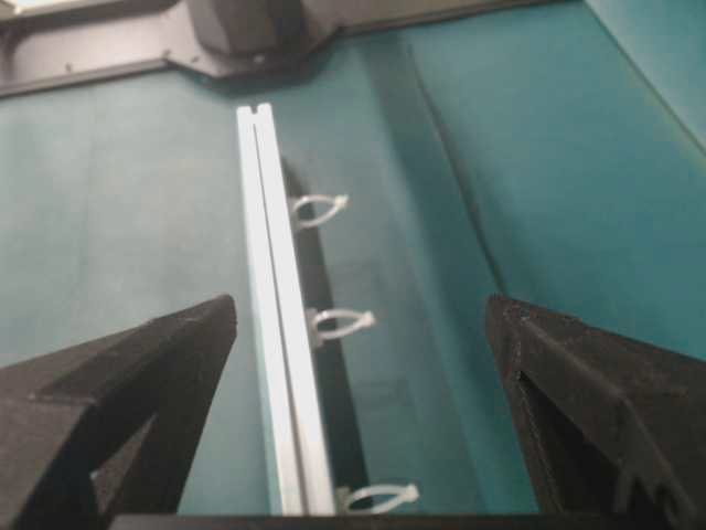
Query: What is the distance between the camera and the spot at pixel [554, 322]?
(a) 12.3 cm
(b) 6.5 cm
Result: a
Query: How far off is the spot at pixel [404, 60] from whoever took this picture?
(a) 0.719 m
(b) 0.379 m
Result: a
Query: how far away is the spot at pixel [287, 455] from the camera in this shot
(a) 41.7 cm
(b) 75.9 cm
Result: a
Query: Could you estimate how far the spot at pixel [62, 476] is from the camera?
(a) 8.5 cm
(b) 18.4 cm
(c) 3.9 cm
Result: a
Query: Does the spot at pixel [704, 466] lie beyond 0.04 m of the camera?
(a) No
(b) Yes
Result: b
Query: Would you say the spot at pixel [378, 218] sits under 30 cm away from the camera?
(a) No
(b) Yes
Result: a
